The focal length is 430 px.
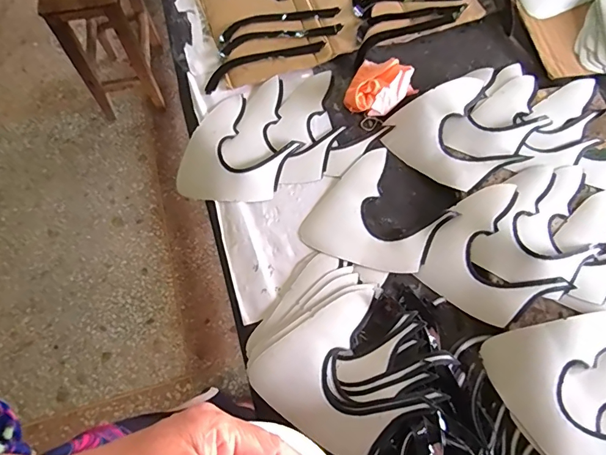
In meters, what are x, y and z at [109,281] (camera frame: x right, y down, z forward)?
(-0.670, 0.185, 1.475)

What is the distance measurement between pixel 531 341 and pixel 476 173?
0.255 meters

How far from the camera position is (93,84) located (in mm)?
1513

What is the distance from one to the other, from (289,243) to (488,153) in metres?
0.342

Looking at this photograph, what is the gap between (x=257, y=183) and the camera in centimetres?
67.2

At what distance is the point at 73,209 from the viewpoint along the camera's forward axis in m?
1.574

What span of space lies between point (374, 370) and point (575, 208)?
38.8 cm

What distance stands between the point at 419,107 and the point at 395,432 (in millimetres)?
487

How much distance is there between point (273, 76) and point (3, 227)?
1.352 m

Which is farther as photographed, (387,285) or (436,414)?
(387,285)

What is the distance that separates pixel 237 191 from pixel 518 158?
438 mm

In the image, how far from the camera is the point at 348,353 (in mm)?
567

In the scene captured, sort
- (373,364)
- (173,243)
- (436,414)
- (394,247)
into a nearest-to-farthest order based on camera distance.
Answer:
1. (436,414)
2. (373,364)
3. (394,247)
4. (173,243)

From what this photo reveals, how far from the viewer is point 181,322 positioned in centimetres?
140.2

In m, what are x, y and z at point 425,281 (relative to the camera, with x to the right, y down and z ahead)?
(0.174, 0.077, 0.606)

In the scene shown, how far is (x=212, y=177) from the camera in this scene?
676 mm

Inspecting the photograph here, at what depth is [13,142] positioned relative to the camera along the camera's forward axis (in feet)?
5.578

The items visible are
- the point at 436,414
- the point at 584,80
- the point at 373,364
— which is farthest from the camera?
the point at 584,80

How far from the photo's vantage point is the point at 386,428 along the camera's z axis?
0.501m

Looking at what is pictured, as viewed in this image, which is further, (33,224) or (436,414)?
(33,224)

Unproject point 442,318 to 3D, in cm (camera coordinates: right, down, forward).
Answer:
(19.1, 12.5, 58.3)

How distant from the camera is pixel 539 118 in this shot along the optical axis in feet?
2.246

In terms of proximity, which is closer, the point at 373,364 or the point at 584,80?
the point at 373,364
